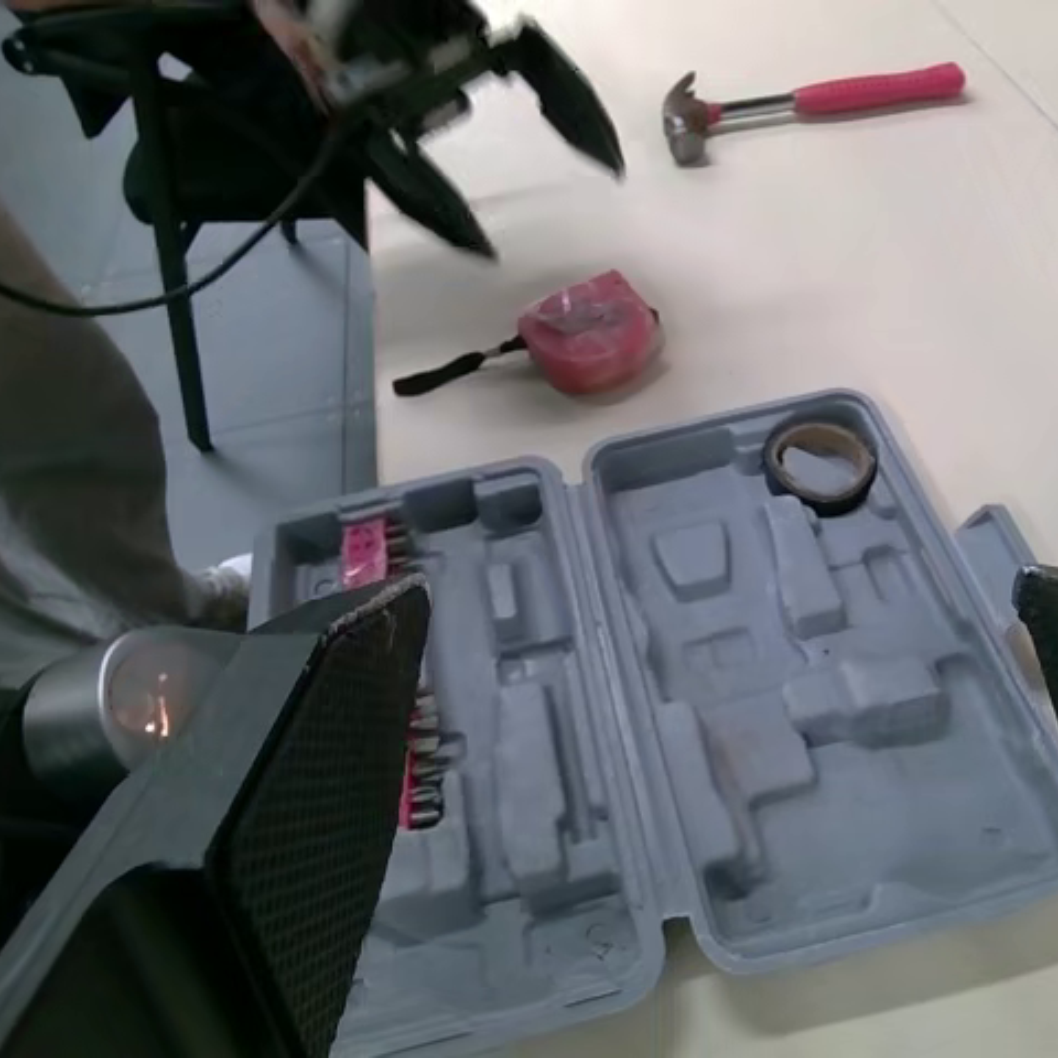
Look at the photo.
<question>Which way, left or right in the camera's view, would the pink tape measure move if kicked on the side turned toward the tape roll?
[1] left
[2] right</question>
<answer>[1] left</answer>
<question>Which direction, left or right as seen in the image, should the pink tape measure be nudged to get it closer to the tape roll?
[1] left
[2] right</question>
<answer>[2] right</answer>
